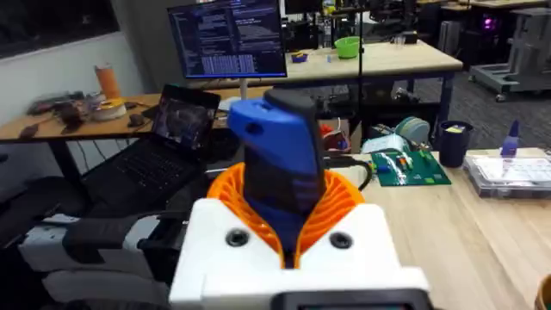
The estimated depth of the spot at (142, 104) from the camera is 78.6 inches.
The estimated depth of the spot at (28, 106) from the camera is 86.7 inches.
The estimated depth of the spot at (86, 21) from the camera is 111.9 inches.
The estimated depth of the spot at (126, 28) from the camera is 134.4 inches.
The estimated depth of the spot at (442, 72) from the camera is 82.4 inches.
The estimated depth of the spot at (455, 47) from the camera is 186.4 inches.
